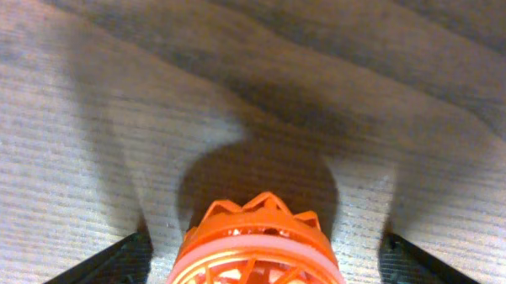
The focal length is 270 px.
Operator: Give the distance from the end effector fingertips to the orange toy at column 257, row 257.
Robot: That's about 3.1 centimeters.
